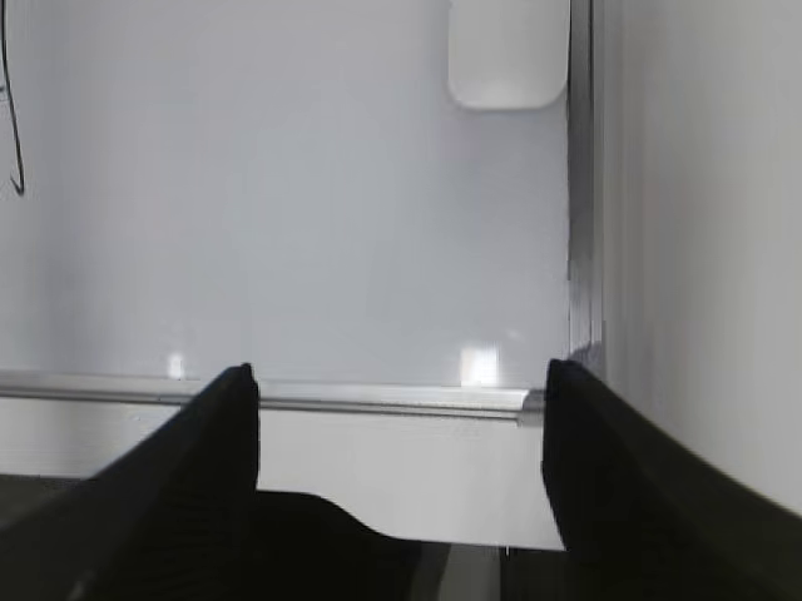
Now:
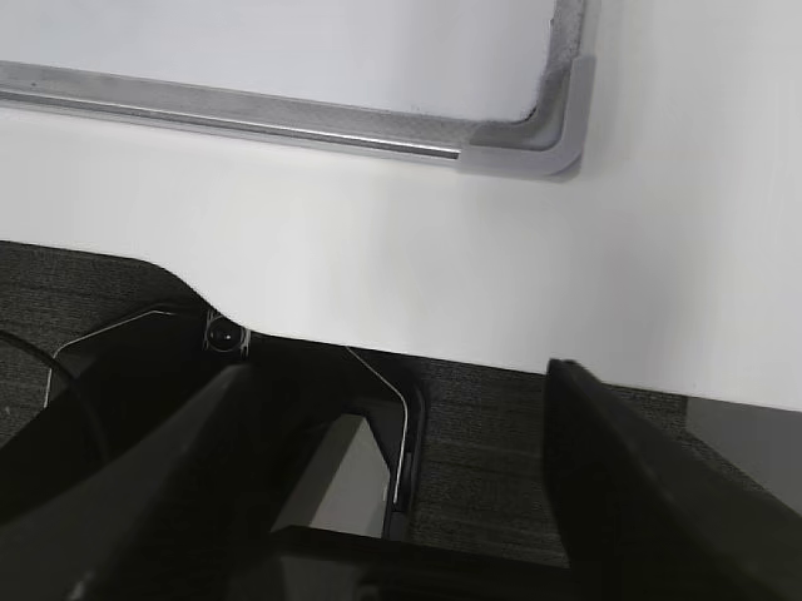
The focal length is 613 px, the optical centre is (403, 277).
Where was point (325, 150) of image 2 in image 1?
[425, 412]
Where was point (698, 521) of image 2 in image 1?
on the gripper
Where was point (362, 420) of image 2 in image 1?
hidden
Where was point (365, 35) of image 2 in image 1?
[441, 336]
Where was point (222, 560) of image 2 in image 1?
on the gripper
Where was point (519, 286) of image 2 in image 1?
hidden
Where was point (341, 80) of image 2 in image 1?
[429, 368]
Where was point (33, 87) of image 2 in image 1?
hidden
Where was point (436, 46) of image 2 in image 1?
[491, 339]
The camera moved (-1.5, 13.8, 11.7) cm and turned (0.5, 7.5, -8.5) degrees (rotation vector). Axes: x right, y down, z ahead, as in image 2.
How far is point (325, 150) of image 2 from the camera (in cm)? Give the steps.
Same point in image 1: (425, 412)
Lens distortion: small
Without the rotation = (425, 412) rotated by (-0.5, -7.5, 8.5) degrees = (324, 414)
Shift in y = 414 - 150 = 264 px
Pixels from centre = 414 - 277 = 137 px
Depth = (focal length × move down - pixels from centre × move ahead) / shift = (613 × 13.8 - 137 × 11.7) / 264 = (8459.4 - 1602.9) / 264 = 6856.5 / 264 = 26.0 cm
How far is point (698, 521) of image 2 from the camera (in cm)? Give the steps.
Same point in image 1: it moves with the camera, so can't triangulate
Estimated depth ≈ 6.9 cm
